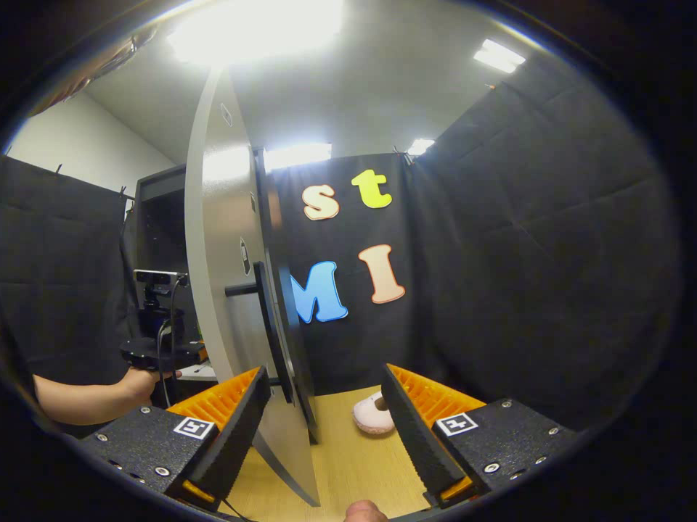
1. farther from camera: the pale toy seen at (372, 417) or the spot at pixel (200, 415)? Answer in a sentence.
My answer is the pale toy seen at (372, 417).
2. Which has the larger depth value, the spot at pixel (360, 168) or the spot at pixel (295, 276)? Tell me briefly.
Farther: the spot at pixel (360, 168)
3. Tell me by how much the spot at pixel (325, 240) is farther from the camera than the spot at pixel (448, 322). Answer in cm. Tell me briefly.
16.6 cm.
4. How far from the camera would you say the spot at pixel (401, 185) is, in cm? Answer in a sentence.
I'd say 126.7 cm.
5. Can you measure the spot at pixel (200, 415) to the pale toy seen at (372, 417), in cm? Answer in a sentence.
It comes to 62.1 cm.
